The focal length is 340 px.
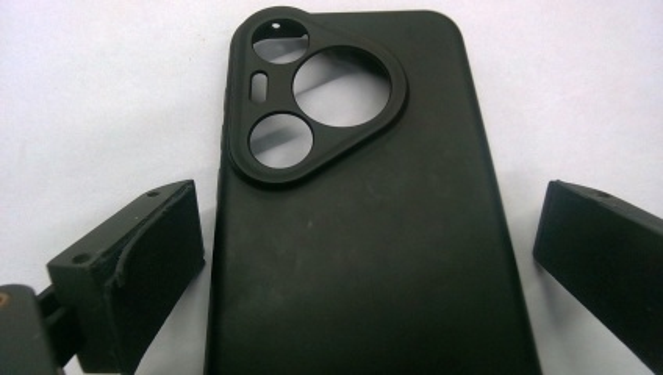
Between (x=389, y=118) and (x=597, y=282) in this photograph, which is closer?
(x=597, y=282)

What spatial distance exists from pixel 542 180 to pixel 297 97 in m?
0.08

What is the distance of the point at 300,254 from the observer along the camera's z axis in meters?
0.09

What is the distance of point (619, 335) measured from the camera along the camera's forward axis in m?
0.07

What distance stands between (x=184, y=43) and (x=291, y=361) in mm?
113

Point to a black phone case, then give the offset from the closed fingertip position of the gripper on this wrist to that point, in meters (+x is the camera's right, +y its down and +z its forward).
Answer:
[360, 234], offset (-0.002, 0.010, -0.024)

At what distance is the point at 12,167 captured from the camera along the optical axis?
0.10 meters

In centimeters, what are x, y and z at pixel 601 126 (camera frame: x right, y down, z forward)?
(8.8, -2.0, 11.0)

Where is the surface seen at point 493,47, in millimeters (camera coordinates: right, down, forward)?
(59, -51, 122)

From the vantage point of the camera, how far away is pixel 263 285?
0.08 meters

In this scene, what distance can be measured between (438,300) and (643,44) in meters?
0.12

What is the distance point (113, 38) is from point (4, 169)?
0.189 ft

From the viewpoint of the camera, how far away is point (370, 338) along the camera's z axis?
79 millimetres

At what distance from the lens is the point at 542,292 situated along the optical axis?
0.296ft

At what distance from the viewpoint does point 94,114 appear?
0.11m

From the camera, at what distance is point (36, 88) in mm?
117

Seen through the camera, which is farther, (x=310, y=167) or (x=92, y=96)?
(x=92, y=96)

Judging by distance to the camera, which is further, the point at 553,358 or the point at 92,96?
the point at 92,96
